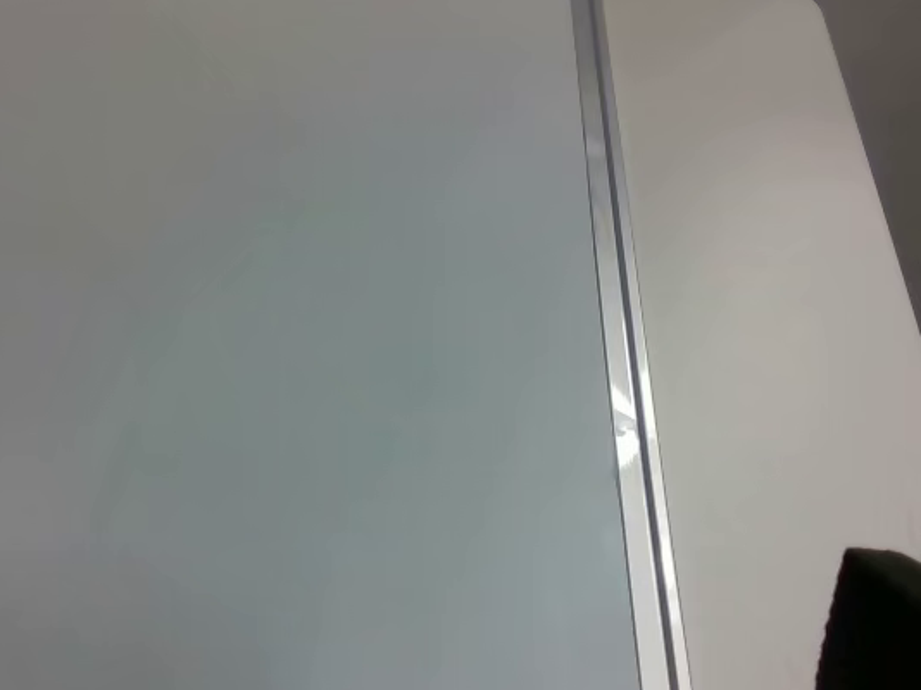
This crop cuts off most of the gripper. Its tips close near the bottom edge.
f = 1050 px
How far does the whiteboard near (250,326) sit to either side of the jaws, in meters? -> Left: 0.045 meters.
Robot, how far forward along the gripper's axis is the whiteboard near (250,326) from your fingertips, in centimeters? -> 33.2 centimeters.
